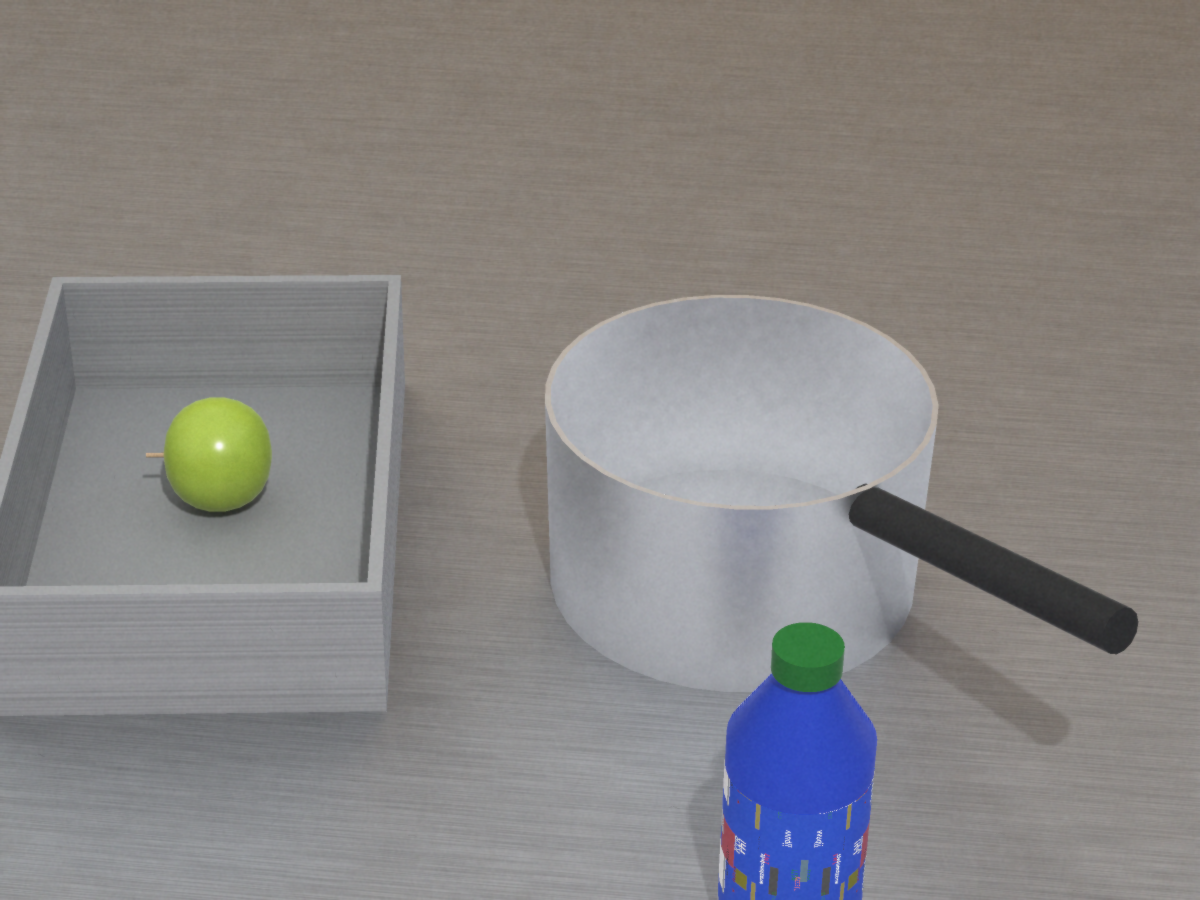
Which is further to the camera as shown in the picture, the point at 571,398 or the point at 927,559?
the point at 571,398

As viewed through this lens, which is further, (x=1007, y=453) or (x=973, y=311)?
(x=973, y=311)

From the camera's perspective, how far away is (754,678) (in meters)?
1.268

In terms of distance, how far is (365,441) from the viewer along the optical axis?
4.755ft

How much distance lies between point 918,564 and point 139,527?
0.423 metres

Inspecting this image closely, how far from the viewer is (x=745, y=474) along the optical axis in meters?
1.425

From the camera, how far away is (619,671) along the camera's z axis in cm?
128.6

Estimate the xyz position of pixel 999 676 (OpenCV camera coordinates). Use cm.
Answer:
(20.3, 11.5, 128.6)

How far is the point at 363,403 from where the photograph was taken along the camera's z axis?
1.482 meters

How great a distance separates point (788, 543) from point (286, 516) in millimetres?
312

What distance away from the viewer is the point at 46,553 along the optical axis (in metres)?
1.357

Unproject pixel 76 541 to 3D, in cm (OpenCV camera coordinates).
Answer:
(-28.2, 4.9, 136.7)

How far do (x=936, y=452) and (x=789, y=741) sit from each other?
1.432 feet

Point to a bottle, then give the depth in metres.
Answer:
[798,778], 1.049 metres

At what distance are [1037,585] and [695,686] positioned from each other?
0.710 feet

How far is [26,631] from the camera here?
1.222 metres

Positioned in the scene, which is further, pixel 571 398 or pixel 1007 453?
pixel 1007 453

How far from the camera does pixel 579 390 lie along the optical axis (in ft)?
4.414
